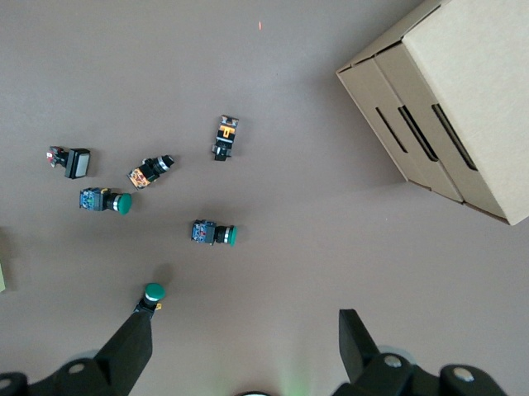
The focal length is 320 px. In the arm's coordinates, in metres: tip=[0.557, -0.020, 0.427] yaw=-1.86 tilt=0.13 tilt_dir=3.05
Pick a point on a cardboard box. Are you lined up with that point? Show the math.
Cardboard box: pixel (440, 86)
Where the gripper would land: (251, 175)
Error right in the image ≈ 0.189 m
Error up in the image ≈ 0.129 m
Image right, in the arm's axes = (cos(yaw), sin(yaw)) = (cos(-1.86), sin(-1.86)) = (-0.285, -0.958)
Image up, in the arm's axes = (-sin(yaw), cos(yaw)) = (0.958, -0.285)
Move = error right * image right + error up * image up = 0.189 * (-0.285, -0.958) + 0.129 * (0.958, -0.285) = (0.070, -0.218) m
Goal = tip + move = (0.557, -0.020) + (0.070, -0.218) = (0.627, -0.238) m
Distance to move = sqrt(0.070^2 + (-0.218)^2) = 0.229 m
Lined up (within 0.02 m)? 0.229 >= 0.02, so no
